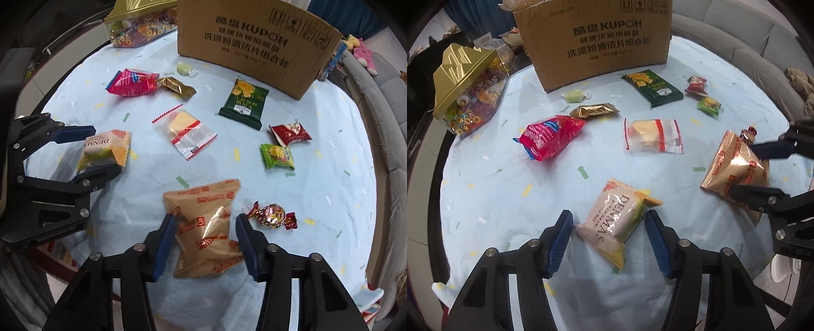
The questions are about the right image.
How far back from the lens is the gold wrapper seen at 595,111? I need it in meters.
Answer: 0.164m
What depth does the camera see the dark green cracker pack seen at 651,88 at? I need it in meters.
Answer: 0.178m
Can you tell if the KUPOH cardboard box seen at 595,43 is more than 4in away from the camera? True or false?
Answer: true
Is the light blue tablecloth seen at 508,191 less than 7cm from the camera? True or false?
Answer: false
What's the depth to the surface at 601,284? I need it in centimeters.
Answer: 10.0cm
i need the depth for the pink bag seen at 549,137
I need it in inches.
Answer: 5.3in
